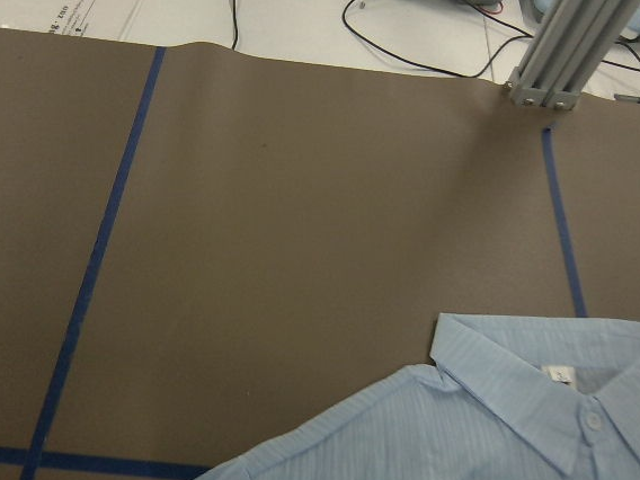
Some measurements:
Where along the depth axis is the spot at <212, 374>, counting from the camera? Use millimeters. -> 382 mm
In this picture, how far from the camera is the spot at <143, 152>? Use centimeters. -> 47.8 cm
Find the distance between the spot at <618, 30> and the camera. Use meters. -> 0.473 m
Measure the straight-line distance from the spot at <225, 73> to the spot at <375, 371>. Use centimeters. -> 33.2 cm
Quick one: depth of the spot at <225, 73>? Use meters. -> 0.536 m
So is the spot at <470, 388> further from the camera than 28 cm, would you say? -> Yes
